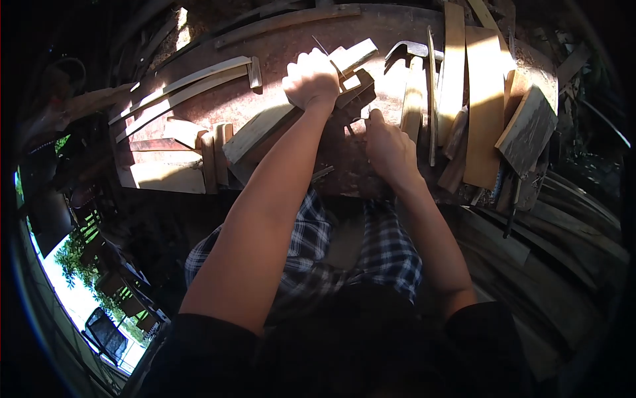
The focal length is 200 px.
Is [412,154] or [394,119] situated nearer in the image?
[412,154]

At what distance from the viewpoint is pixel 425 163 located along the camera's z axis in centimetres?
43.0

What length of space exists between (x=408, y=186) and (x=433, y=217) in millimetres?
59

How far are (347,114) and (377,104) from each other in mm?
73

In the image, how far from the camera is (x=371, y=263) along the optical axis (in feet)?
1.563

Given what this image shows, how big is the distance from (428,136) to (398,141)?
7.28 inches

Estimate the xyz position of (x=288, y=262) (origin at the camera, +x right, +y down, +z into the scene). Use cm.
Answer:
(-4.8, 8.3, 26.3)

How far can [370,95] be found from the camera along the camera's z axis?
0.391 m

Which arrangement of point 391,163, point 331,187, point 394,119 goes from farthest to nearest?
point 331,187, point 394,119, point 391,163

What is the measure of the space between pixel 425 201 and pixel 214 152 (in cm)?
53.8

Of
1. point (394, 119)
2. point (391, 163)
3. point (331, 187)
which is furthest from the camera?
point (331, 187)

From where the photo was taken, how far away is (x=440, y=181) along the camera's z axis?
41.7 centimetres

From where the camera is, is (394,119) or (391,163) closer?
(391,163)

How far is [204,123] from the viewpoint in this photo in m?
0.513

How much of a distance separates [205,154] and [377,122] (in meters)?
0.467

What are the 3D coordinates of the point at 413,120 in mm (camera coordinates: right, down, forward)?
(183, -164, 368)

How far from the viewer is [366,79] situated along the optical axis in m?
0.348

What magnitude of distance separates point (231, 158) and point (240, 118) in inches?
5.35

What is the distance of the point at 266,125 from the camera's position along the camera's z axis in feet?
1.245

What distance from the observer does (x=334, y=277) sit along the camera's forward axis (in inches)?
16.17

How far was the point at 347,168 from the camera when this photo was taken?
1.604ft

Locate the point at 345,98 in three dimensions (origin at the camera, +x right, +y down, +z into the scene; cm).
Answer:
(4.8, -22.5, 40.5)
